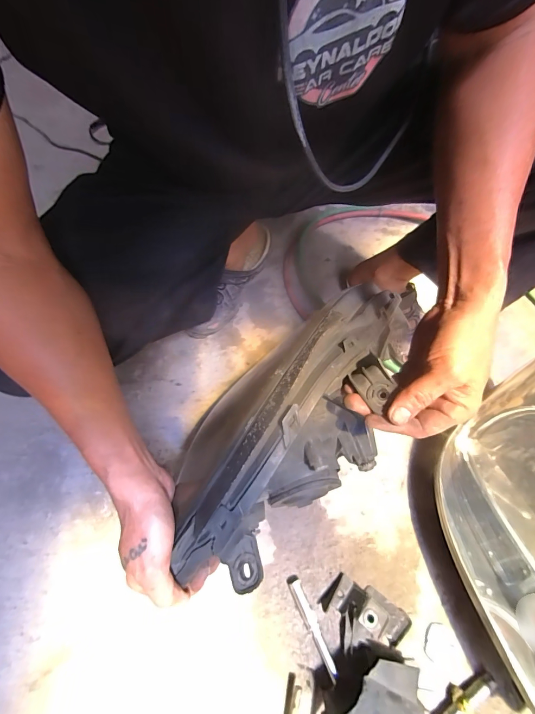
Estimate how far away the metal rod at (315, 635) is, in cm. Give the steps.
Edge pixels: (289, 576), (337, 677)
Physical span ~ 15.2 cm
Span in the image = sqrt((337 - 289)**2 + (677 - 576)**2) = 112 px
Focal length ~ 320 px
Distance = focal length * physical span / span in the image = 320 * 15.2 / 112 = 43.4 cm
